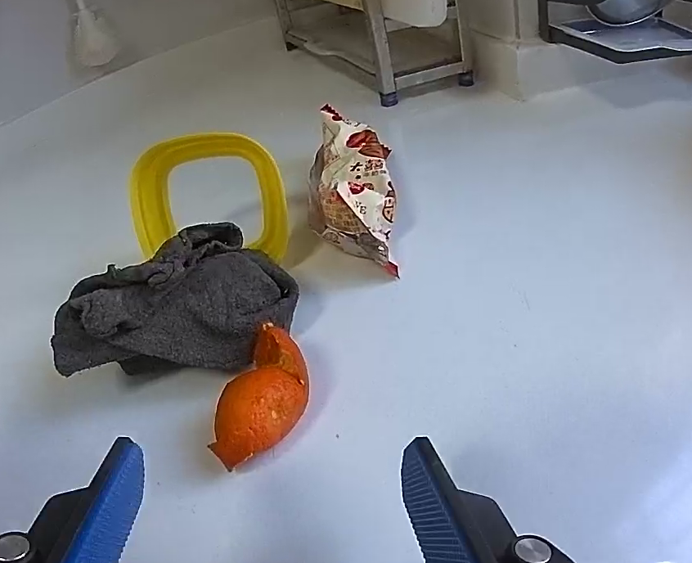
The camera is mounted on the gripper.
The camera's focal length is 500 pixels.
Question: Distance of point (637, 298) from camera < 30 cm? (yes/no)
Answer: Yes

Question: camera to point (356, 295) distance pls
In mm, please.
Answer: Approximately 216 mm

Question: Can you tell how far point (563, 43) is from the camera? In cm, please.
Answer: Approximately 31.2 cm

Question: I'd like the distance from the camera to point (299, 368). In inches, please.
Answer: Approximately 6.6 in

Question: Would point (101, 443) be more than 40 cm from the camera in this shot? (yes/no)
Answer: No

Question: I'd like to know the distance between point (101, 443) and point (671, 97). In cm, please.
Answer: Approximately 46.0 cm

